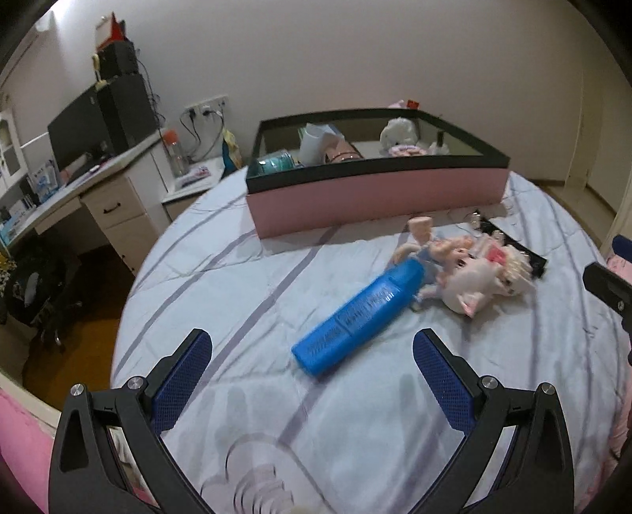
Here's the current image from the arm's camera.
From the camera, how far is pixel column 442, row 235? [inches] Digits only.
7.4
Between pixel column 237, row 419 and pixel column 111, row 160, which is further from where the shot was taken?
pixel column 111, row 160
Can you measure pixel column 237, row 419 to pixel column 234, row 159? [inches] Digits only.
46.8
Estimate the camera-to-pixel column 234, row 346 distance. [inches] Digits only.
5.4
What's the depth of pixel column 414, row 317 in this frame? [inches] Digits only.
5.4
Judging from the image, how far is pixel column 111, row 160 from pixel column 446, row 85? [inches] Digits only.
72.6
